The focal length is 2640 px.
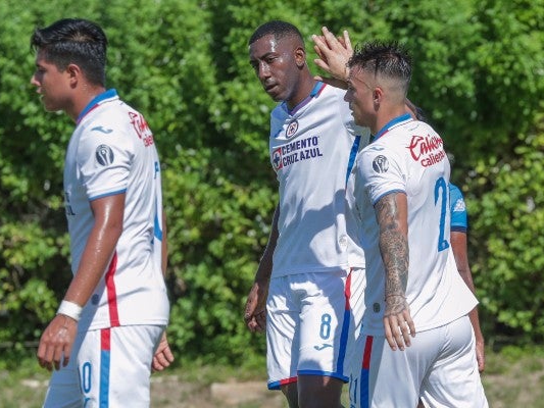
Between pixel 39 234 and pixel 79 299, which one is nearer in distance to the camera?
pixel 79 299

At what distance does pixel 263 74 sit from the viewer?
1303 centimetres

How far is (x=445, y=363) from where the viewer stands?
1105 cm

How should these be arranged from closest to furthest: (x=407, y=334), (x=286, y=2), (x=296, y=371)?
(x=407, y=334), (x=296, y=371), (x=286, y=2)

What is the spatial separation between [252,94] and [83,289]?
8.99 meters

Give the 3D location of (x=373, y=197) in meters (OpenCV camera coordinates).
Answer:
(0.40, -0.03, 10.47)

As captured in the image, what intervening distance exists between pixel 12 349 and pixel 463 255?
8609mm

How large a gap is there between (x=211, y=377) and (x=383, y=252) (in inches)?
375

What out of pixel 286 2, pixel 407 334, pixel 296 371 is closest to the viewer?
pixel 407 334

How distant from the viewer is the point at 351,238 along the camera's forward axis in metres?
12.8

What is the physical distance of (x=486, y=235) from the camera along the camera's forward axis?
2011cm

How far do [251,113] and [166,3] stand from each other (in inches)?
45.0

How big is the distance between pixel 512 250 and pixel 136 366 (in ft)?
30.8

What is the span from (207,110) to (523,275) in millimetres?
2703

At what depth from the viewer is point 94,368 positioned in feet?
35.2

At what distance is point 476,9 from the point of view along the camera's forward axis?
19.5 metres

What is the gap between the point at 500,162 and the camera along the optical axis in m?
20.0

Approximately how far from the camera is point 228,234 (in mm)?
20062

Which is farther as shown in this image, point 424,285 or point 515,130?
point 515,130

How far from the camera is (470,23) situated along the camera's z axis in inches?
756

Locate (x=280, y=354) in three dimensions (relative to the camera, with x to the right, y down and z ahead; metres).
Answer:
(0.04, 0.75, 13.08)

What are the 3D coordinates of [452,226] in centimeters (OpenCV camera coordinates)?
(89, 11, 1297)

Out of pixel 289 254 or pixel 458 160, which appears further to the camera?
pixel 458 160
